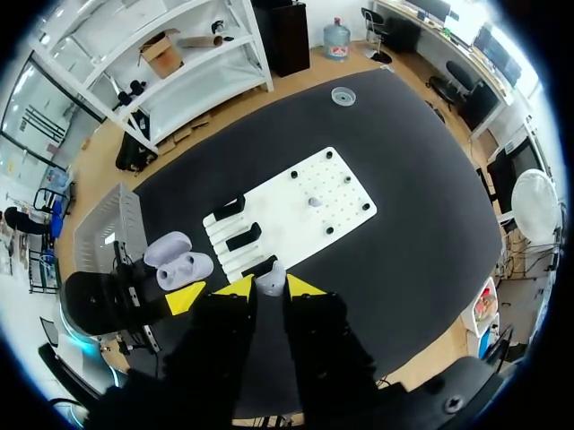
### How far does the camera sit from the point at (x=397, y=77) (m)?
0.393 m

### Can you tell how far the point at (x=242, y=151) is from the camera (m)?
0.391 m

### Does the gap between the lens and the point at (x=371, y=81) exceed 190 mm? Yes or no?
yes

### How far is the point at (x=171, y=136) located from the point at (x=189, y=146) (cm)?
24.3 cm

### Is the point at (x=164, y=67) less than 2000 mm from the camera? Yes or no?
yes

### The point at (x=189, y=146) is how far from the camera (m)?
1.352 m

